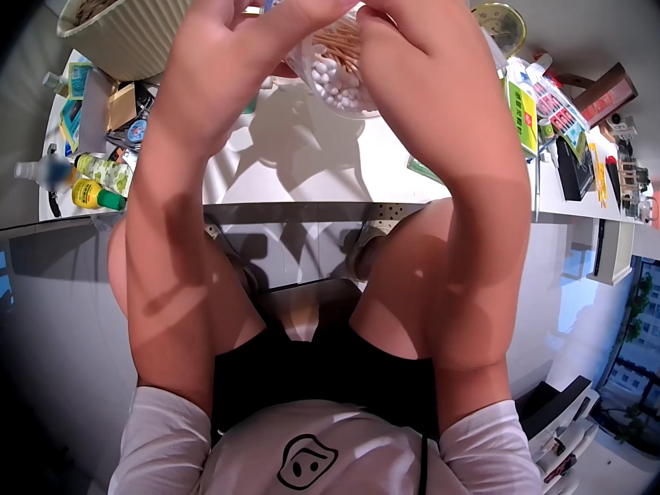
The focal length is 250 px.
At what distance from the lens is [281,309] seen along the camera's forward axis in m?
0.472

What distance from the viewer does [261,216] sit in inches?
39.06

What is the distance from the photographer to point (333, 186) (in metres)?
0.267

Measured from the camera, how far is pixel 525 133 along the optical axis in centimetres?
20.6

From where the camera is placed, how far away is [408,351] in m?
0.253

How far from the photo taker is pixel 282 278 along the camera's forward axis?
25.61 inches

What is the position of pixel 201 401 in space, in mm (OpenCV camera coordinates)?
(-119, 139, 176)

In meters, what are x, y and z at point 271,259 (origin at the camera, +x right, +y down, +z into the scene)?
(-0.149, 0.031, 0.639)

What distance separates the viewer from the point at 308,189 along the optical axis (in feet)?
0.867

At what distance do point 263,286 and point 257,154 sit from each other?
0.436m

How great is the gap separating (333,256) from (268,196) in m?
0.423

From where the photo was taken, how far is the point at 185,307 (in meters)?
0.145

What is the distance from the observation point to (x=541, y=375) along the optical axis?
1.047 metres

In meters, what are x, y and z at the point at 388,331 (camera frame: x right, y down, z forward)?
(0.063, 0.093, 0.265)
